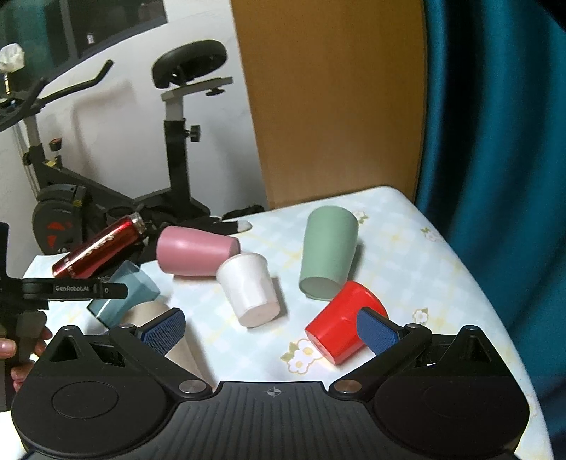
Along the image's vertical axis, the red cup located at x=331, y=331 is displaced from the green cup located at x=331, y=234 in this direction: down.
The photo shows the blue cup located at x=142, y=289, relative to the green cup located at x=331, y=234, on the left.
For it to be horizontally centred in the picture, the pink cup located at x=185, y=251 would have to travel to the right.
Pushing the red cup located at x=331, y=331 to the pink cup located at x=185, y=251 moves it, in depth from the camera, farther
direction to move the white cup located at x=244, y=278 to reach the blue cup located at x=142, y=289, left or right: left
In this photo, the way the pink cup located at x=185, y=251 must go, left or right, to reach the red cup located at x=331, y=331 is right.
